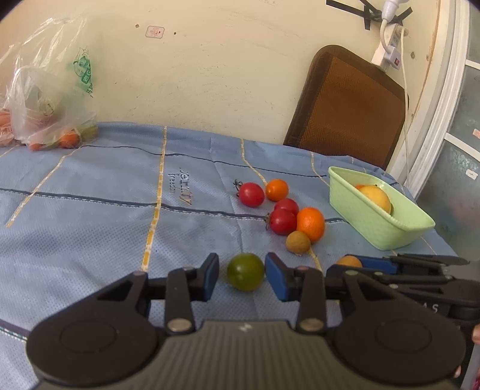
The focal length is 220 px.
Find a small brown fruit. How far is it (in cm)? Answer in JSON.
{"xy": [298, 242], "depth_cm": 21.1}
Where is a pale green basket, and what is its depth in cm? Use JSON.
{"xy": [372, 222], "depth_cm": 26.2}
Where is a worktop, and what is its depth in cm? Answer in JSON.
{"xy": [90, 192], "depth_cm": 20.3}
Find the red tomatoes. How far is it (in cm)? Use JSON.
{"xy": [282, 221], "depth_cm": 22.8}
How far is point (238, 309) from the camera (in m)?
0.148
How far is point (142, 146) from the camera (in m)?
0.354
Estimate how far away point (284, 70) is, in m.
0.404
